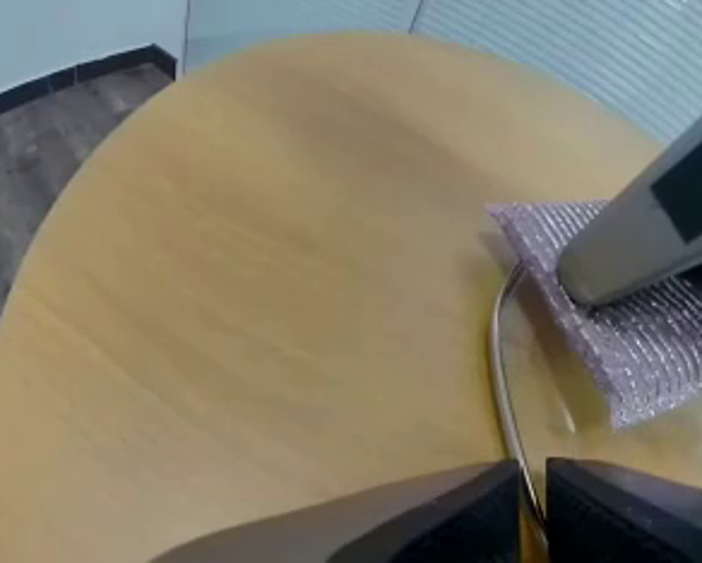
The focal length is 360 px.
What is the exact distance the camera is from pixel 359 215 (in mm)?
172

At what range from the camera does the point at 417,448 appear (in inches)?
4.21

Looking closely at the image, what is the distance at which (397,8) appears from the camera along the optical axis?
2.700ft

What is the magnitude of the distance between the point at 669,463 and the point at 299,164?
0.23m

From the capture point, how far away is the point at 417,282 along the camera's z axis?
0.15 metres

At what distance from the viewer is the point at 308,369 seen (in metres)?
0.12

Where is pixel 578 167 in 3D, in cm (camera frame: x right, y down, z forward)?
(19.8, -11.1, 27.8)

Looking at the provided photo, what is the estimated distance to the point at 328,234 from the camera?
0.16 m

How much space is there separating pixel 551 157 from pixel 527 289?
0.19 metres

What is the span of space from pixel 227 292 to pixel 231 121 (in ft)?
0.38

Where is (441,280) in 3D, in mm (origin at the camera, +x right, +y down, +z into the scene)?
(37, -1, 154)

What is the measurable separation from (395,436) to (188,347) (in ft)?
0.23

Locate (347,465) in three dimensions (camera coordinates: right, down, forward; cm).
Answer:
(-0.4, 5.2, 10.2)

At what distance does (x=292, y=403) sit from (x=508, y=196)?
0.18 meters

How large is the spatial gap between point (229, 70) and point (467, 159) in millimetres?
173

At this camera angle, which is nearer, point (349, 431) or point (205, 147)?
point (349, 431)

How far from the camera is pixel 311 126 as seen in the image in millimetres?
216

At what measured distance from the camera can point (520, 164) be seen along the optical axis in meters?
0.25

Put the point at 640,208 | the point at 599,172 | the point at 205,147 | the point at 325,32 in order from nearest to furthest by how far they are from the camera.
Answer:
1. the point at 640,208
2. the point at 205,147
3. the point at 599,172
4. the point at 325,32

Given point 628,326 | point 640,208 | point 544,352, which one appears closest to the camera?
point 640,208

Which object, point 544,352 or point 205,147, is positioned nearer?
point 544,352

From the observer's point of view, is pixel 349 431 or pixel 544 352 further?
pixel 544 352

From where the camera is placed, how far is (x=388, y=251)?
6.30 inches
